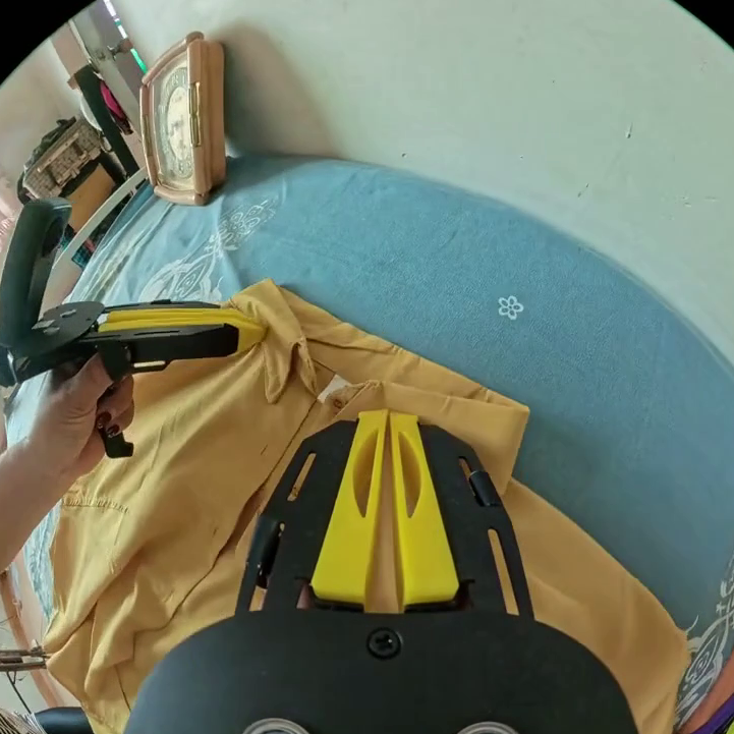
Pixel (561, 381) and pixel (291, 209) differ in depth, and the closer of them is pixel (561, 381).
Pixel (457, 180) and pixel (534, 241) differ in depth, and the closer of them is pixel (534, 241).
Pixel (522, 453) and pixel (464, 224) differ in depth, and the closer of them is pixel (522, 453).
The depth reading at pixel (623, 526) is 0.13 m.
